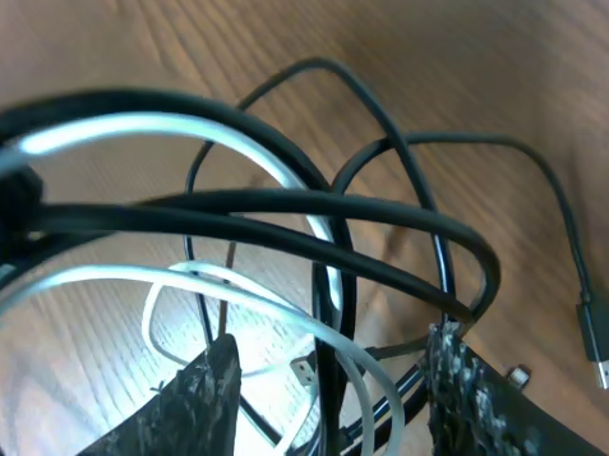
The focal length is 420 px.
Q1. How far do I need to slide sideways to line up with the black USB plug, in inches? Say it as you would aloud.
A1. Five inches to the right.

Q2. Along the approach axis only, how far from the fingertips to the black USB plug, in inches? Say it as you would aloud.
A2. Four inches.

